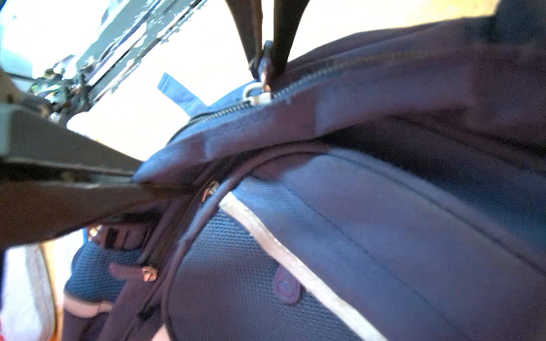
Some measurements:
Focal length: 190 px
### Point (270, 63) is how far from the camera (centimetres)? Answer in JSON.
{"estimate_cm": 7.9}

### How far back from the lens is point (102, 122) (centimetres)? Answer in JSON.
{"estimate_cm": 29.1}

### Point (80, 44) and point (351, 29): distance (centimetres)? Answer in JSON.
{"estimate_cm": 45.9}

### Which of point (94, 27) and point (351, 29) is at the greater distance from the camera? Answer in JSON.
{"estimate": "point (94, 27)"}

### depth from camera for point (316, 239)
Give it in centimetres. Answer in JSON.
{"estimate_cm": 8.2}

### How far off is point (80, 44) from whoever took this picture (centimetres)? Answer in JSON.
{"estimate_cm": 34.2}

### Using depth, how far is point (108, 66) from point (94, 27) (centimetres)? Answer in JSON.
{"estimate_cm": 9.3}

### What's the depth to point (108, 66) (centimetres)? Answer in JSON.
{"estimate_cm": 30.1}

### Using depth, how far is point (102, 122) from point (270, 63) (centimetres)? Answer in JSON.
{"estimate_cm": 33.2}

